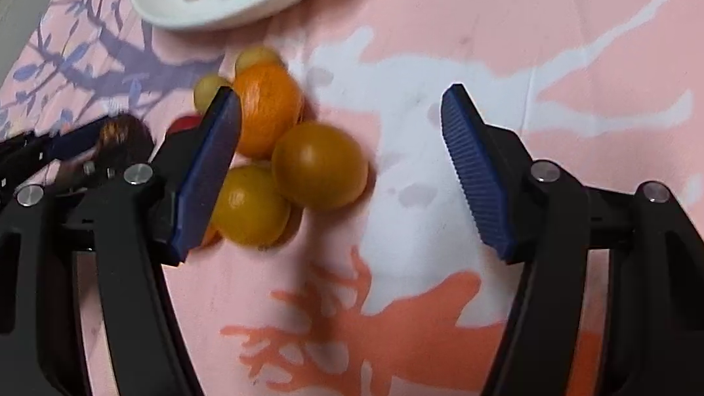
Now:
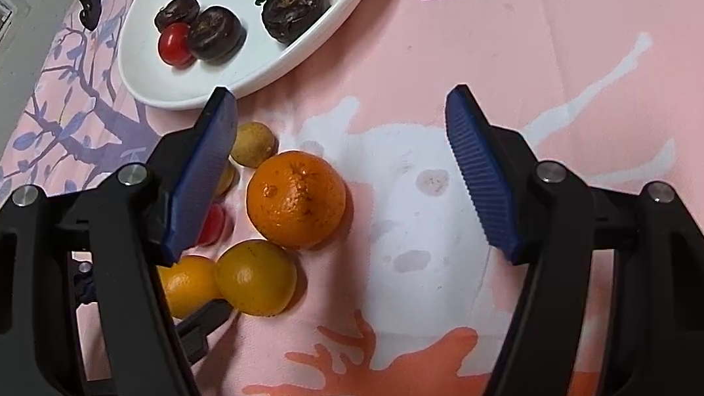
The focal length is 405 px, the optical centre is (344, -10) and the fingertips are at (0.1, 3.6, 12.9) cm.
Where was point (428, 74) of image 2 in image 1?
[446, 10]
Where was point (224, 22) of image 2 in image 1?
out of view
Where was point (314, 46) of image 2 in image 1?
out of view
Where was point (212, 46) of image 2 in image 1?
out of view
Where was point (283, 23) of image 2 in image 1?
out of view
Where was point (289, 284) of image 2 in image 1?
[282, 214]
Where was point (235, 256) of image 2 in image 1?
[229, 178]
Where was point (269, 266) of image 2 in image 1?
[265, 190]
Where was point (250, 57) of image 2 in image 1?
out of view
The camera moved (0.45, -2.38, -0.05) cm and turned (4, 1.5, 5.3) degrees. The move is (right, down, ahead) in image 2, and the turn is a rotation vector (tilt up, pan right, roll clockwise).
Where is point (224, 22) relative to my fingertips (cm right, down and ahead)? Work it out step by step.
In image 1: out of view, so can't triangulate
Depth ≈ 26.0 cm
Right of the camera ≈ -8.0 cm
Down from the camera ≈ 2.1 cm
Offset = (right, down, depth) − fingertips = (-8.0, 2.1, 26.0) − (0.1, 3.6, 12.9) = (-8.1, -1.5, 13.1) cm
Between the fingers? no
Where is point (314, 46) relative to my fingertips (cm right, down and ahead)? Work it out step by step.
In image 1: out of view, so can't triangulate
Depth ≈ 21.6 cm
Right of the camera = (x − centre x) × depth / focal length = (314 − 344) × 21.6 / 405 = -1.6 cm
Down from the camera = (y − centre y) × depth / focal length = (46 − (-10)) × 21.6 / 405 = 3.0 cm
Offset = (right, down, depth) − fingertips = (-1.6, 3.0, 21.6) − (0.1, 3.6, 12.9) = (-1.7, -0.6, 8.7) cm
Between the fingers? no
